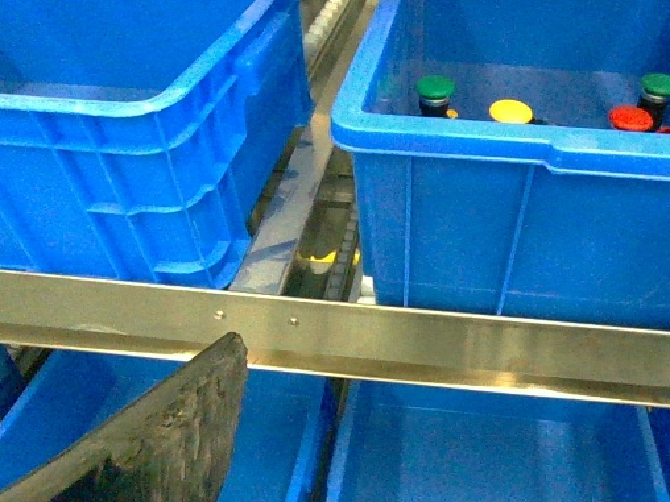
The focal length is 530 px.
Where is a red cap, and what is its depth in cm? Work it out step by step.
Location: (627, 117)
Edges: (609, 118), (650, 118)
Size in pixels = 650 - 609 = 41 px
Physical size: about 4.3 cm
Depth = focal length * physical size / size in pixels = 530 * 4.3 / 41 = 55.6 cm
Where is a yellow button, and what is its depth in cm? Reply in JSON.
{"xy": [507, 111], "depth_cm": 56.6}
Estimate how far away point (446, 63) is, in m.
0.800
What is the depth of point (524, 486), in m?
0.826
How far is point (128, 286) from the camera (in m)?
0.347
